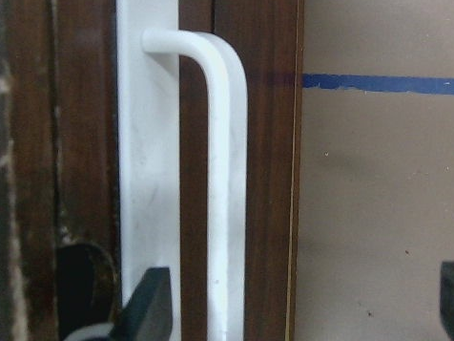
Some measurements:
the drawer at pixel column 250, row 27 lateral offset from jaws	left 2 centimetres
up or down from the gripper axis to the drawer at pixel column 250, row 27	up
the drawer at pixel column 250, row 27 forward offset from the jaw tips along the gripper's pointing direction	7 centimetres
